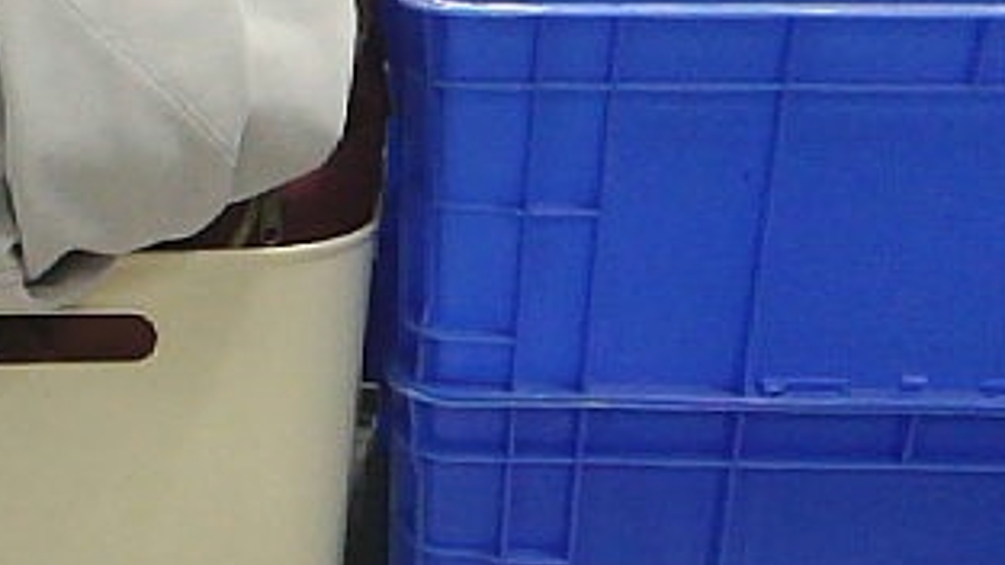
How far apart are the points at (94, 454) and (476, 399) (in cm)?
15.9
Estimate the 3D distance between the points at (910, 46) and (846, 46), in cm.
2.4
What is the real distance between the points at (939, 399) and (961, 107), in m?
0.12
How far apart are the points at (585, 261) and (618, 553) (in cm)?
13.6
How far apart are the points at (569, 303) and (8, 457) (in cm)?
23.7
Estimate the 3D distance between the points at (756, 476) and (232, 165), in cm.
27.2
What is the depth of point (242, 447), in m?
0.65
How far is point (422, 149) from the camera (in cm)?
63.7
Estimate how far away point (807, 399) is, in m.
0.65
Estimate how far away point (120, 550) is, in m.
0.67
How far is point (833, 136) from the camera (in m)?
0.61
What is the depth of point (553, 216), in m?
0.62
